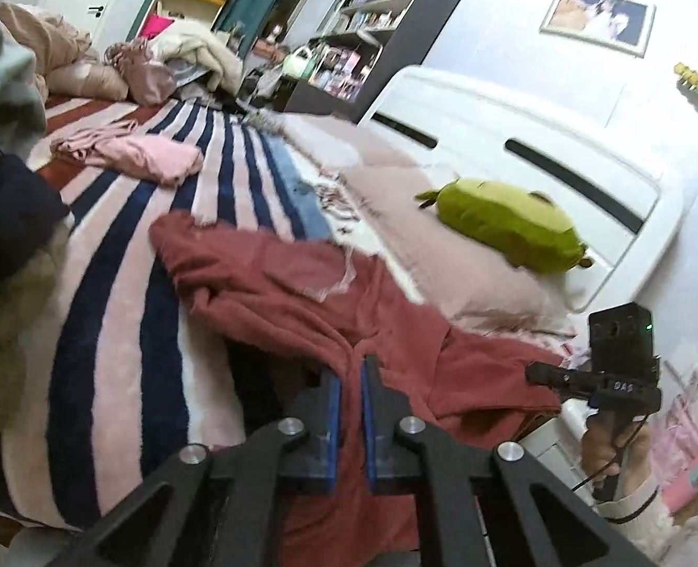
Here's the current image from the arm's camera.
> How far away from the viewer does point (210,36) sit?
Roughly 1295 millimetres
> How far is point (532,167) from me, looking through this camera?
Roughly 822 millimetres
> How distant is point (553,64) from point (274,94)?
Roughly 1492 millimetres
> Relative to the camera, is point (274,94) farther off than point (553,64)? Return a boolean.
True
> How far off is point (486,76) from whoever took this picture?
Roughly 1134 millimetres
